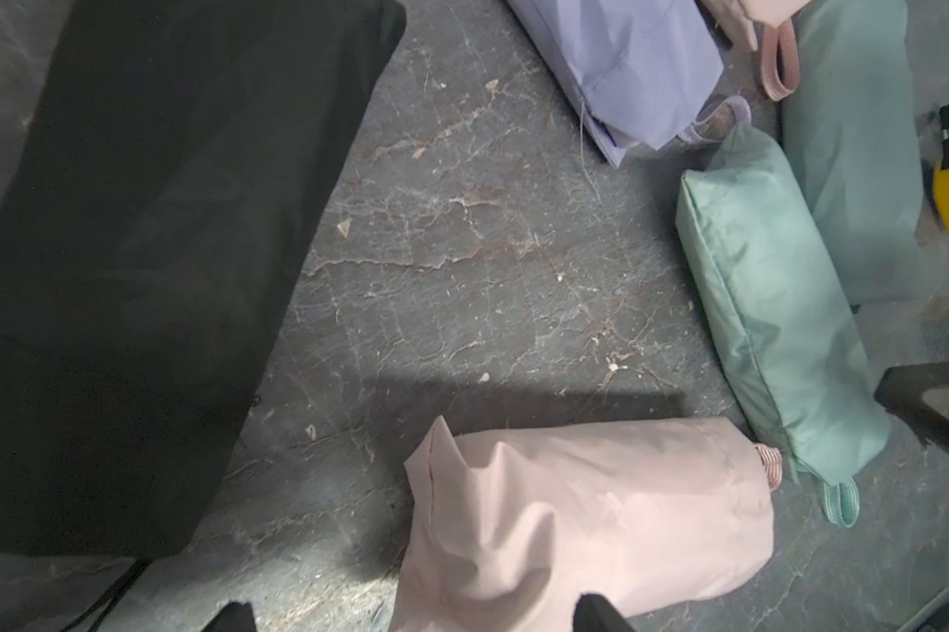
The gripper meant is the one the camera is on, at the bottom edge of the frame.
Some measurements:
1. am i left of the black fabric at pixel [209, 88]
no
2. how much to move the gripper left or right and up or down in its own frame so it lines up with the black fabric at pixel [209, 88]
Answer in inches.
1.9 to the left, 3.8 up
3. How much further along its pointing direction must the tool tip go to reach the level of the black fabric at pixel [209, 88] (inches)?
2.4
